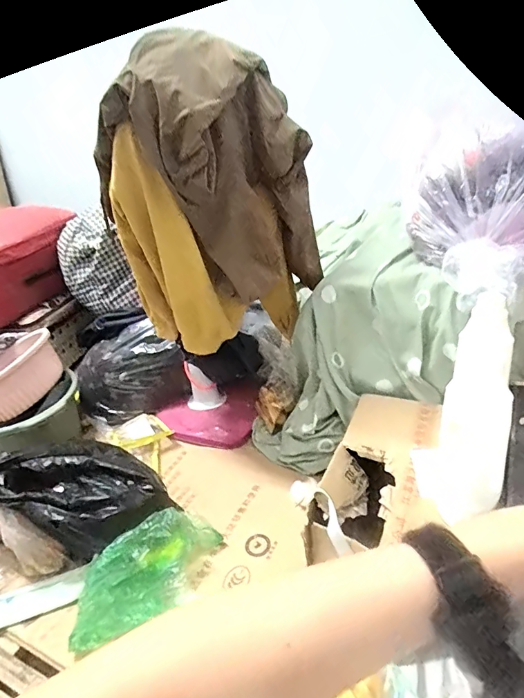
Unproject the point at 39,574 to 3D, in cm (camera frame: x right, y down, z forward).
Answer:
(-54.5, 55.2, 106.3)

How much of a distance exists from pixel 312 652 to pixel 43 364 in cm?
133.7

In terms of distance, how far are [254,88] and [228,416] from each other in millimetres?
1033

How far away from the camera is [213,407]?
1.573 m

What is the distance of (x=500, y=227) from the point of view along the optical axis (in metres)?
0.938

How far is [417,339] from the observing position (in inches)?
43.37

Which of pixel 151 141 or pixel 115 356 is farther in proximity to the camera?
pixel 115 356

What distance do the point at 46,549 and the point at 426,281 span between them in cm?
111.3

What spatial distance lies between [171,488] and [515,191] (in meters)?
1.158

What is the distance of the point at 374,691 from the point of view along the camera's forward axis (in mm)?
608

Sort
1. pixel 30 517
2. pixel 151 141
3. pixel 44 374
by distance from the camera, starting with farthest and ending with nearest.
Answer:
pixel 44 374 > pixel 30 517 > pixel 151 141

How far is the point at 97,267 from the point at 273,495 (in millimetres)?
1122

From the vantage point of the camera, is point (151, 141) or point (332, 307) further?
point (332, 307)

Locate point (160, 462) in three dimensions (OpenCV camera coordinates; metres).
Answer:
(-0.329, 0.369, 1.412)

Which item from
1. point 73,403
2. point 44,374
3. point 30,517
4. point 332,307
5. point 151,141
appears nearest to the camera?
point 151,141

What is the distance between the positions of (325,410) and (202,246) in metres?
0.567

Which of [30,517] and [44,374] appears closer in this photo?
[30,517]

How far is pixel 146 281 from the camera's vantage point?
3.975 ft

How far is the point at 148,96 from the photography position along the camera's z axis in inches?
34.38

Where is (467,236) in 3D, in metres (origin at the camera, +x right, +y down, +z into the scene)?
(0.461, -0.252, 0.976)

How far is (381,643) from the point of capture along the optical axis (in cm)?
19.6

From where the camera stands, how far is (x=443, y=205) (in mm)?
990

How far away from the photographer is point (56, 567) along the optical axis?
105.4 centimetres
